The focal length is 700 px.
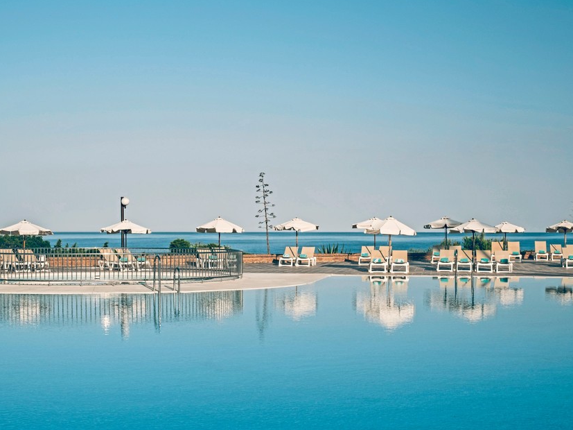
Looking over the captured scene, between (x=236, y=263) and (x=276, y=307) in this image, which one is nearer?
(x=276, y=307)

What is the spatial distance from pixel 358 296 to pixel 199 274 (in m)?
6.91

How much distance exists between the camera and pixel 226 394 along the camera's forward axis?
8526 millimetres

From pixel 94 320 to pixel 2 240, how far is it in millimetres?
21883

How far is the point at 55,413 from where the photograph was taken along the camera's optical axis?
7599mm

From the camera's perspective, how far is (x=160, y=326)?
1357 centimetres

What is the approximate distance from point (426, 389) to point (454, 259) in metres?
21.3

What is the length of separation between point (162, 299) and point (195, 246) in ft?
48.2

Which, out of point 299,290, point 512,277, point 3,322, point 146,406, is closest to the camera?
point 146,406

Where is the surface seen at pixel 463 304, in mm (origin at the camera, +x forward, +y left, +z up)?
(17869, -4455, -2252)

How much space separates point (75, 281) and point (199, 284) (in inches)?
160

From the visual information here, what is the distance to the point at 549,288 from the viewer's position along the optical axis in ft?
72.0

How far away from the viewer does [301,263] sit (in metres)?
32.2

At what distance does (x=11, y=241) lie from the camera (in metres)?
33.5

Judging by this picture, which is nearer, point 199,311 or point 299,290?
point 199,311

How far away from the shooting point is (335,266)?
3124 cm

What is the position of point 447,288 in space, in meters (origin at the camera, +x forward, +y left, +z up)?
(21.97, -4.99, -2.30)

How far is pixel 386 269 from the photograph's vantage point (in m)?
29.1

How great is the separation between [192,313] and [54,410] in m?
7.75

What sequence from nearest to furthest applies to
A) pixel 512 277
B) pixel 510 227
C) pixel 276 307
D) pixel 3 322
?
pixel 3 322
pixel 276 307
pixel 512 277
pixel 510 227

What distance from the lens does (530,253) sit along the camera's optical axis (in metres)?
37.3

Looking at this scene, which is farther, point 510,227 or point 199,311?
point 510,227

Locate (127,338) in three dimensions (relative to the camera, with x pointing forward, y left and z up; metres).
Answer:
(12.19, 2.79, -2.16)
